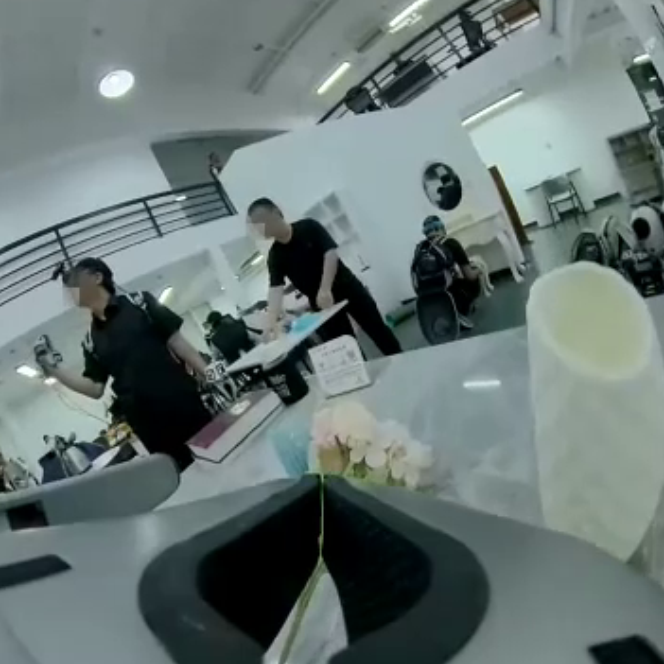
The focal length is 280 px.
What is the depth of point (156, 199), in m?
4.243
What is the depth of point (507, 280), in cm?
278.1
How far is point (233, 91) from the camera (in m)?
5.317
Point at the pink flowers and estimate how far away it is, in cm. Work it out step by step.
Pixel: (366, 449)
Endpoints: (313, 431), (432, 454)
Apparent span = √((432 − 313)² + (454 − 431)²) = 121 px
Real span ≈ 11.6 cm
Distance from the camera = focal length × real span ÷ apparent span = 280 × 11.6 ÷ 121 = 26.8 cm
